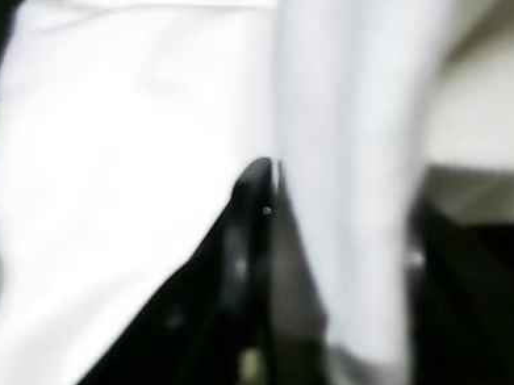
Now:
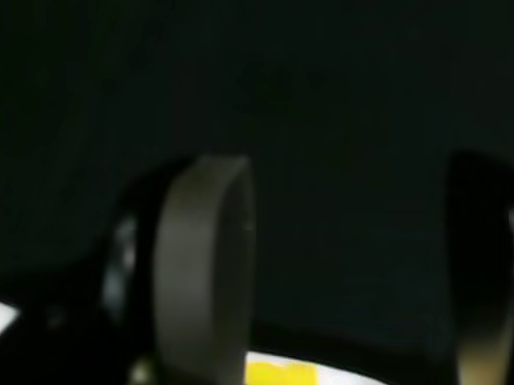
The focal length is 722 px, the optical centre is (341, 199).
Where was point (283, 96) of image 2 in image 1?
out of view
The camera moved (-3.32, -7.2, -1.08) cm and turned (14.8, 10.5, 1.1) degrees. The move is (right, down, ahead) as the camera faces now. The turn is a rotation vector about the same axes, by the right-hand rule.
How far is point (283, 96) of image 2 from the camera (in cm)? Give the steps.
In image 1: out of view, so can't triangulate
Depth by eye ≈ 29.6 cm
